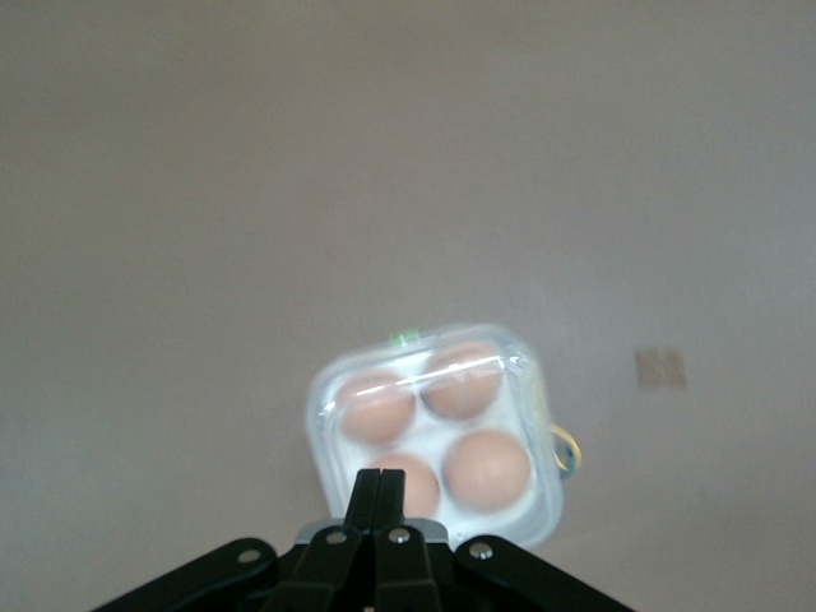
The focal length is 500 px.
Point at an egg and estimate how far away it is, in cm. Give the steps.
Position in the image: (486, 468)
Opposite edges: (444, 471), (529, 471)
Size in pixels = 529 - 444 = 85 px
True size: about 3.9 cm
Distance = focal length * true size / size in pixels = 500 * 3.9 / 85 = 22.9 cm
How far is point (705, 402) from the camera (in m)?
0.285
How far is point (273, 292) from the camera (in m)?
0.305
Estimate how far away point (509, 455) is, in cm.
22.4
